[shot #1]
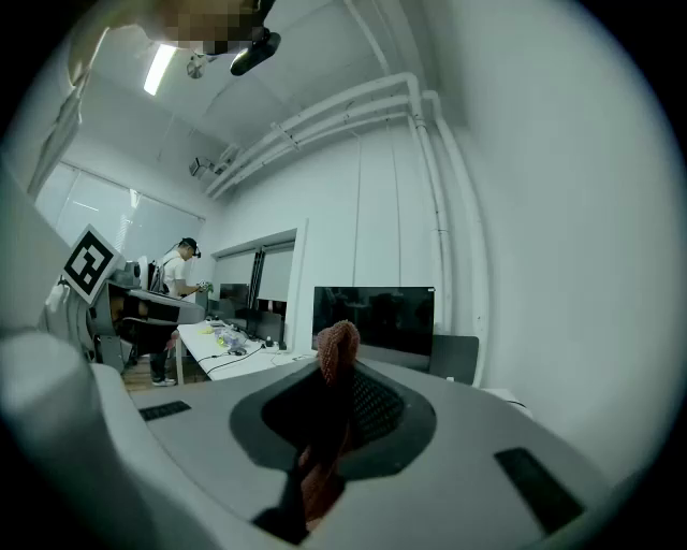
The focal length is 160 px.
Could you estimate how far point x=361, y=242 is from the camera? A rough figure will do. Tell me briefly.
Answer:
It's roughly 110 cm from the lens.
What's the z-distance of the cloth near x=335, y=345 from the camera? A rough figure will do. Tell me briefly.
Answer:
Its depth is about 8 cm.
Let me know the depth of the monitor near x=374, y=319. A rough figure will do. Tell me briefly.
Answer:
It's roughly 71 cm from the lens.
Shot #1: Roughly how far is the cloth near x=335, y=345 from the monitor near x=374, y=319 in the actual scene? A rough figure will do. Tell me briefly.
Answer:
About 67 cm, straight-line.
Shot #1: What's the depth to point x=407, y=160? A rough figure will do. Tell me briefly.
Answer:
Close to 105 cm.
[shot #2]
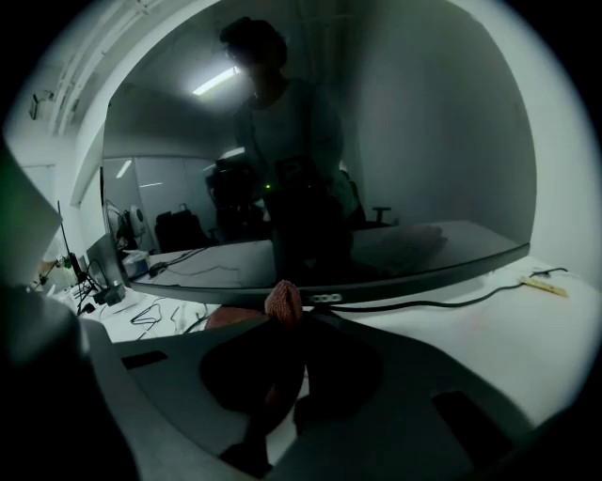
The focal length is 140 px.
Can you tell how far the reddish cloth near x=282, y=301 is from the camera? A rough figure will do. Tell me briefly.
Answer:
9 cm or so.
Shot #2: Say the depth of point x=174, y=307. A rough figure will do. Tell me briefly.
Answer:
Somewhere near 27 cm.
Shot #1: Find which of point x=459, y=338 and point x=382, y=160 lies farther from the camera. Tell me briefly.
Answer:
Point x=382, y=160 is the farther one.
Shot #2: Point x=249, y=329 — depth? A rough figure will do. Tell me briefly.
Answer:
The depth is 7 cm.
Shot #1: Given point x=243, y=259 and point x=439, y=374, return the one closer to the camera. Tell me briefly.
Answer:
Should be point x=439, y=374.
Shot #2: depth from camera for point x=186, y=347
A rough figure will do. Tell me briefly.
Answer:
Approximately 5 cm.
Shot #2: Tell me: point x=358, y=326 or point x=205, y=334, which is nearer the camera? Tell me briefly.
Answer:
Point x=205, y=334 is nearer.
